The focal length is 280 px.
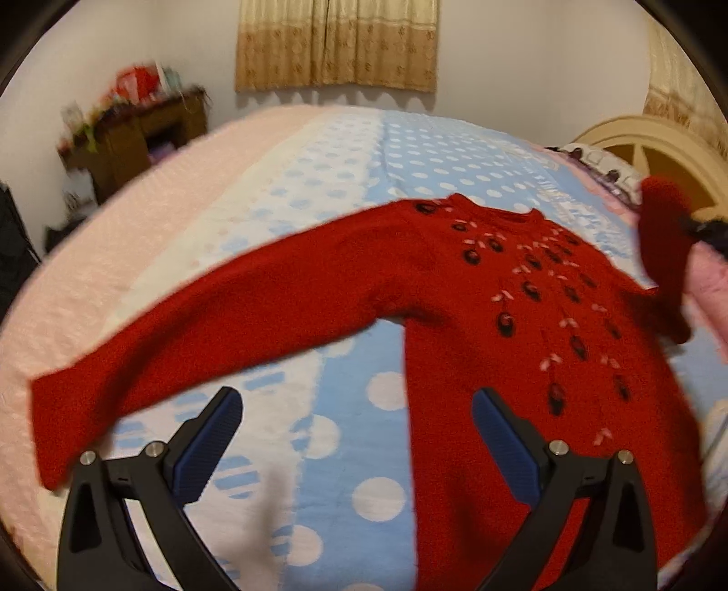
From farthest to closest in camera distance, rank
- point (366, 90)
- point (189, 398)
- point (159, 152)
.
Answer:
point (366, 90) > point (159, 152) > point (189, 398)

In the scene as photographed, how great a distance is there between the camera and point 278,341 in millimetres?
191

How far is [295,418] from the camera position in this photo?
162 millimetres

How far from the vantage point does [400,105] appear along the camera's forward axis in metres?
1.68

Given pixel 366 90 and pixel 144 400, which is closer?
pixel 144 400

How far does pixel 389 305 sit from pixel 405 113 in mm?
1220

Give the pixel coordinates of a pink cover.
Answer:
[114,255]

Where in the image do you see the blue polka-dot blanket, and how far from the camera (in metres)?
(346,182), 0.395 metres

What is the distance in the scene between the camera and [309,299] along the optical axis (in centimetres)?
21.7

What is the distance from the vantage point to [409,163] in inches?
18.86

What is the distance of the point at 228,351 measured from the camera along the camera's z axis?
18.2 centimetres

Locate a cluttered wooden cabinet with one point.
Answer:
[137,131]

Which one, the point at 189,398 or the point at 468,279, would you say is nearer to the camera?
the point at 189,398

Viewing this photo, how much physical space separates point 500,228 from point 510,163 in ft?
1.48

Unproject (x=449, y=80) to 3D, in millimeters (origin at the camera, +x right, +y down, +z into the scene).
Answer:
(710, -1728, 1460)

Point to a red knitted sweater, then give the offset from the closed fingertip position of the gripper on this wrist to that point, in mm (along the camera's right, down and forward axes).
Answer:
(478, 296), offset (109, -47, 97)

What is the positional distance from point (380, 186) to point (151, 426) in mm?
399

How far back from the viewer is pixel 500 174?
0.50 meters

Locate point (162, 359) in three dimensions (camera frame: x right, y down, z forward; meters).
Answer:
(-0.143, 0.036, 0.167)

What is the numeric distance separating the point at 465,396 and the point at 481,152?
720 millimetres

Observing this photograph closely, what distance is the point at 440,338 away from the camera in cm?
19.4
